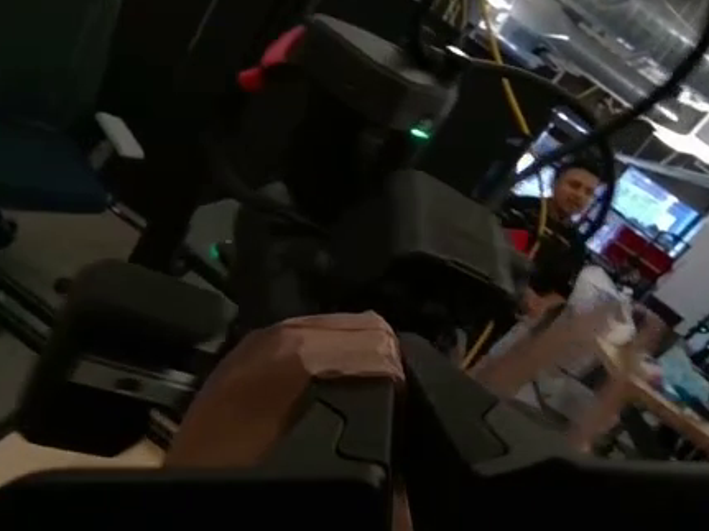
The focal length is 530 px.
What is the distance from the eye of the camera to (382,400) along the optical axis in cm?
7.4

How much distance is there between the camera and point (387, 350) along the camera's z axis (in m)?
0.091

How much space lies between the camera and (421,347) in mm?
92

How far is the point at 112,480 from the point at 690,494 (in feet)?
0.126

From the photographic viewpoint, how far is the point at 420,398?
3.03 inches

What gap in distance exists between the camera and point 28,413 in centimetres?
15.7

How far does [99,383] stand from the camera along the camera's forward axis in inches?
6.80

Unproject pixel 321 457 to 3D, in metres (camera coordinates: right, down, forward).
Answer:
(-0.004, 0.021, 0.059)

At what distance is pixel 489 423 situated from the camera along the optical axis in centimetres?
6.6

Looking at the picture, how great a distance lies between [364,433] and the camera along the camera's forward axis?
0.211 ft

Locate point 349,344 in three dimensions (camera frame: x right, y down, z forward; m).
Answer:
(-0.001, 0.014, 0.093)

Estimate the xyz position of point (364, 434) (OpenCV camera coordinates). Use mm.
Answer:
(1, 20, 64)

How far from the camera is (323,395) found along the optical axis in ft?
0.241
